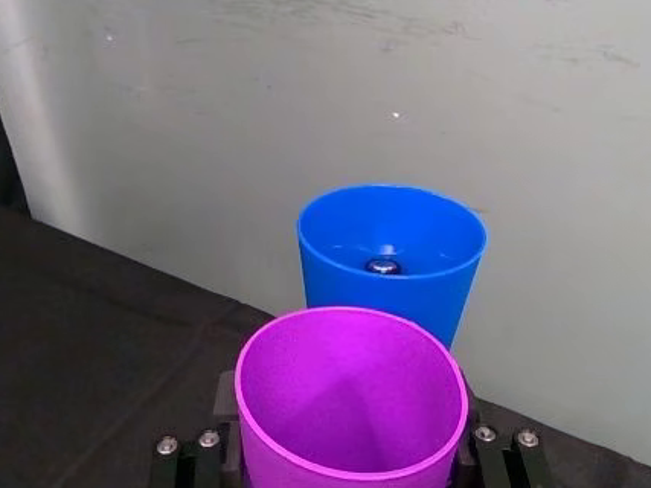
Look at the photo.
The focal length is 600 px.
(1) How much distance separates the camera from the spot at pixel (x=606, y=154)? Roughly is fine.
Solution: roughly 556 mm
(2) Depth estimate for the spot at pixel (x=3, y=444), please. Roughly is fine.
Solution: roughly 336 mm
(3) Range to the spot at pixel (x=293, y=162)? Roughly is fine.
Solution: roughly 726 mm
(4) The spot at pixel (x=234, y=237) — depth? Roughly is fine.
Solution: roughly 849 mm
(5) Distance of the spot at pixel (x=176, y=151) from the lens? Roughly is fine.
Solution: roughly 809 mm
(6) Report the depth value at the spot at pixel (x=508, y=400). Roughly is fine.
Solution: roughly 776 mm
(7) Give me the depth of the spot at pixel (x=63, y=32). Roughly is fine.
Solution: roughly 791 mm
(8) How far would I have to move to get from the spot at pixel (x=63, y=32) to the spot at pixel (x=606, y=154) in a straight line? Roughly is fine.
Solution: roughly 695 mm
